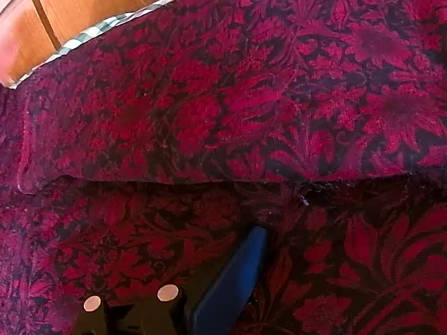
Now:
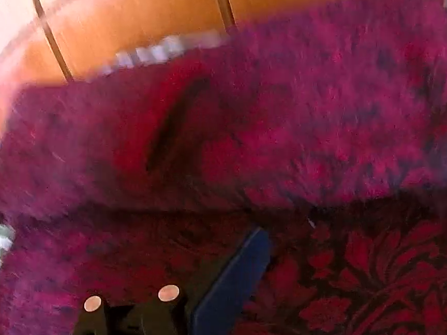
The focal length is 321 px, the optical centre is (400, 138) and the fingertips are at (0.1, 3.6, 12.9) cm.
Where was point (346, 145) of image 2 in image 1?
[352, 112]
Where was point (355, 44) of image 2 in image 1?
out of view
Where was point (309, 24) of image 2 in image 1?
out of view
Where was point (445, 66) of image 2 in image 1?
out of view
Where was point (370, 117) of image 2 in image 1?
[379, 81]
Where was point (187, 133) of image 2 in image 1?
[166, 96]
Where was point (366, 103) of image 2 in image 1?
[374, 65]
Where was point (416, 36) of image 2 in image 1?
out of view
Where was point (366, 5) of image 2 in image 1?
out of view
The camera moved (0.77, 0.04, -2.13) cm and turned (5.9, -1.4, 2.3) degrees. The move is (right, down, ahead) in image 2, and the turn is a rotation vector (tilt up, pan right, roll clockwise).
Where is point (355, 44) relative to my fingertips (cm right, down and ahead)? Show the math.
Match in image 1: out of view, so can't triangulate
Estimated depth ≈ 18.1 cm
Right of the camera ≈ -2.6 cm
Down from the camera ≈ -5.5 cm
Offset = (right, down, depth) - fingertips = (-2.6, -5.5, 18.1) - (0.1, 3.6, 12.9) = (-2.7, -9.1, 5.2) cm
Is that point where the fingertips would close? no
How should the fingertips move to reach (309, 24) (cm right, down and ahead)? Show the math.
Match in image 1: out of view, so can't triangulate
Estimated depth ≈ 18.7 cm
Right of the camera ≈ -5.7 cm
Down from the camera ≈ -7.2 cm
Offset = (right, down, depth) - fingertips = (-5.7, -7.2, 18.7) - (0.1, 3.6, 12.9) = (-5.8, -10.8, 5.8) cm
Is that point where the fingertips would close? no
